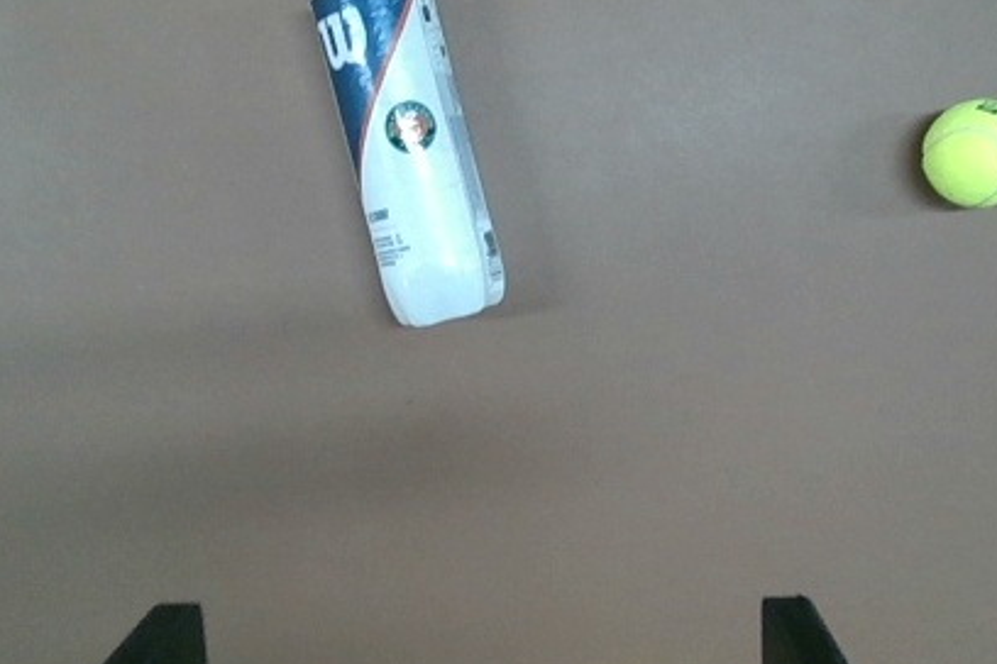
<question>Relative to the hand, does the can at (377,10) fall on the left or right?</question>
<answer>It's left for the can.</answer>
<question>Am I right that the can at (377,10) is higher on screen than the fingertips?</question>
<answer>Yes.</answer>
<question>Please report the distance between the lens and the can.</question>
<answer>Roughly 53.7 centimeters.</answer>
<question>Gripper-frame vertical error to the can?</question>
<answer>Offset is 16.3 centimeters up.</answer>
